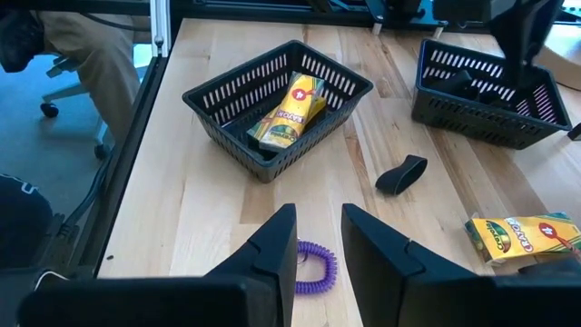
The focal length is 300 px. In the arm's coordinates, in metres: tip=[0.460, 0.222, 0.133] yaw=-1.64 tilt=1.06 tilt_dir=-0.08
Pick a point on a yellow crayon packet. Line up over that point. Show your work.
Yellow crayon packet: pixel (515, 236)
Spot straight below the gripper: (307, 310)
Gap right in the image ≈ 0.176 m
Gap up in the image ≈ 0.057 m
Image right, in the arm's axes = (cos(yaw), sin(yaw)) = (cos(-1.64), sin(-1.64)) = (-0.069, -0.998)
Image up, in the arm's axes = (-sin(yaw), cos(yaw)) = (0.998, -0.069)
Move = gap right × image right + gap up × image up = 0.176 × (-0.069, -0.998) + 0.057 × (0.998, -0.069) = (0.045, -0.180) m
New position = tip + move = (0.460, 0.222) + (0.045, -0.180) = (0.505, 0.042) m
Length of the move = √(0.045² + (-0.180)²) = 0.186 m
Lined up before moving (within 0.02 m)? 0.186 ≥ 0.02, so no
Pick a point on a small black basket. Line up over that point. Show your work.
Small black basket: pixel (234, 99)
Spot straight below the gripper: (307, 310)
Gap right in the image ≈ -0.075 m
Gap up in the image ≈ 0.193 m
Image right, in the arm's axes = (cos(yaw), sin(yaw)) = (cos(-1.64), sin(-1.64)) = (-0.069, -0.998)
Image up, in the arm's axes = (-sin(yaw), cos(yaw)) = (0.998, -0.069)
Move = gap right × image right + gap up × image up = -0.075 × (-0.069, -0.998) + 0.193 × (0.998, -0.069) = (0.198, 0.062) m
New position = tip + move = (0.460, 0.222) + (0.198, 0.062) = (0.658, 0.284) m
Length of the move = √(0.198² + 0.062²) = 0.207 m
Lined up before moving (within 0.02 m)? 0.207 ≥ 0.02, so no
